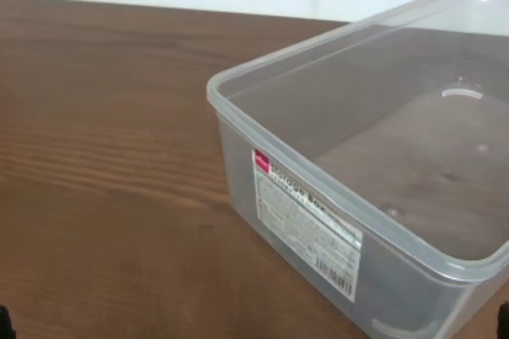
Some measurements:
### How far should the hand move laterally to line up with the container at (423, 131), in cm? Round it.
right 13cm

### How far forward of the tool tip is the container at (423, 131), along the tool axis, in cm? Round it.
31cm

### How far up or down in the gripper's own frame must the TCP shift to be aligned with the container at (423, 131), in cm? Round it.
down 9cm

